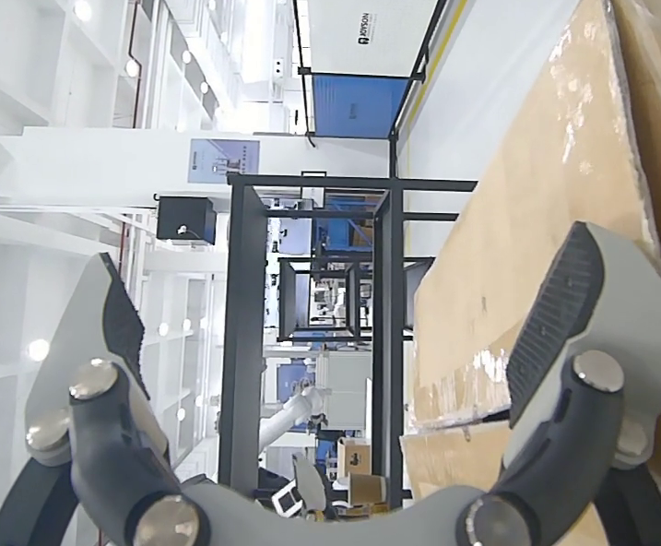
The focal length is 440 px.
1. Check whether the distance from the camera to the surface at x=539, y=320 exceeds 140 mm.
no
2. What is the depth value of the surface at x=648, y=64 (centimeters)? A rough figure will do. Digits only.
10
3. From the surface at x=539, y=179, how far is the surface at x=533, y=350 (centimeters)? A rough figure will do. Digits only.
8
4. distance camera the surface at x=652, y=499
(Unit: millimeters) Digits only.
79
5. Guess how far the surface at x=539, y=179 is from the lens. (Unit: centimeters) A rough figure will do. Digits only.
15
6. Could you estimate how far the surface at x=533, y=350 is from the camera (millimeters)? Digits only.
94
